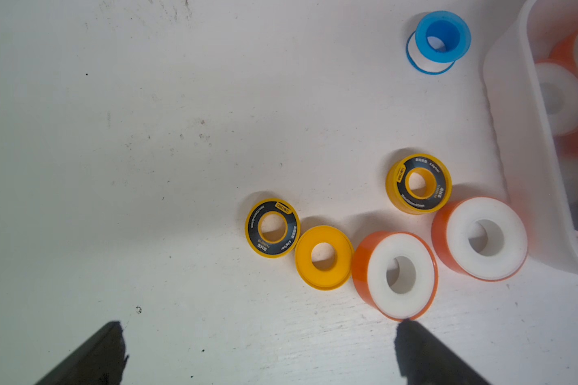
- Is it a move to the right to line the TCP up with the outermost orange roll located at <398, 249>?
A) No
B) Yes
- B
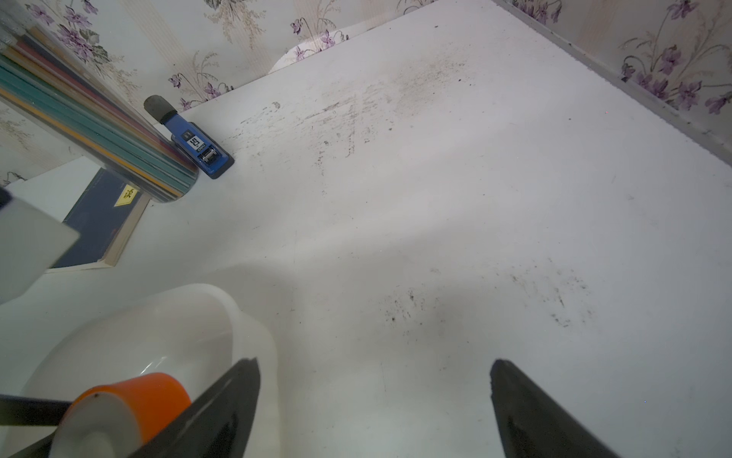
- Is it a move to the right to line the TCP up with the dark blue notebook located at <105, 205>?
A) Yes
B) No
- B
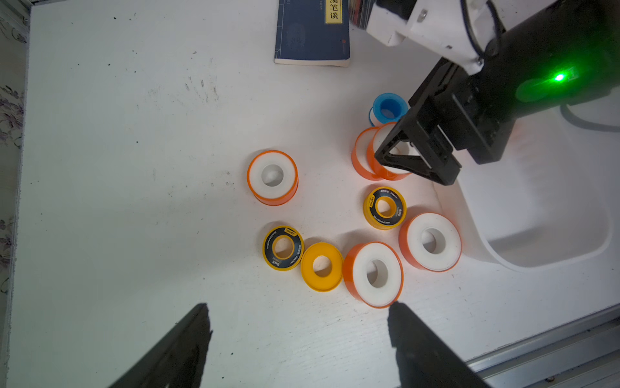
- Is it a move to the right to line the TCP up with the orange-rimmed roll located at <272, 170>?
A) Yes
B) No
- B
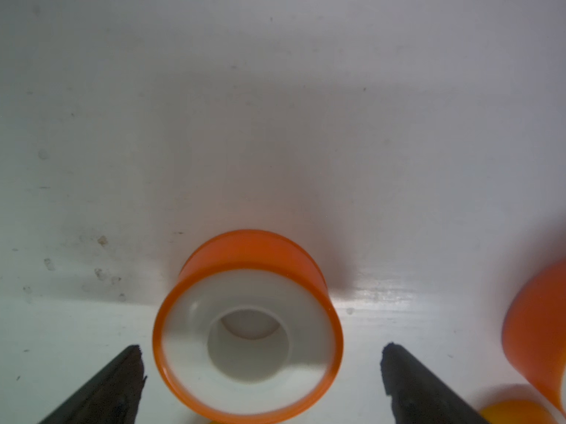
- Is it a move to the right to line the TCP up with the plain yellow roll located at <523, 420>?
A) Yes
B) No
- A
